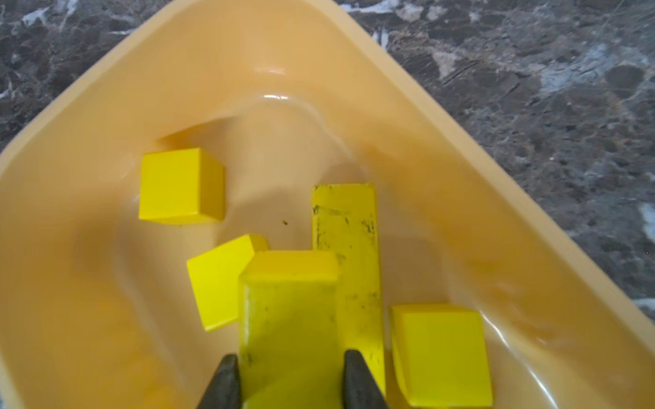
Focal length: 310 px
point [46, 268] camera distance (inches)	4.7
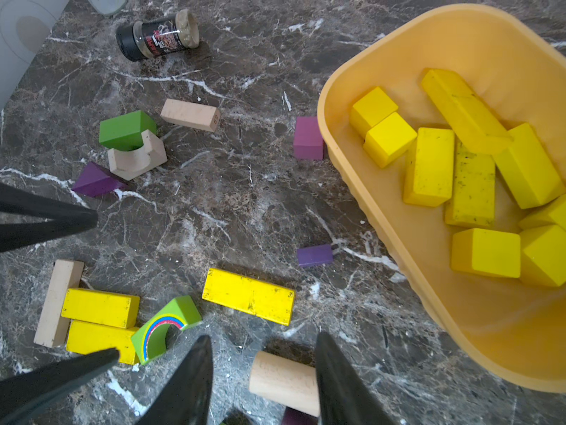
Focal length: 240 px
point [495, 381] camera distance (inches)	7.9
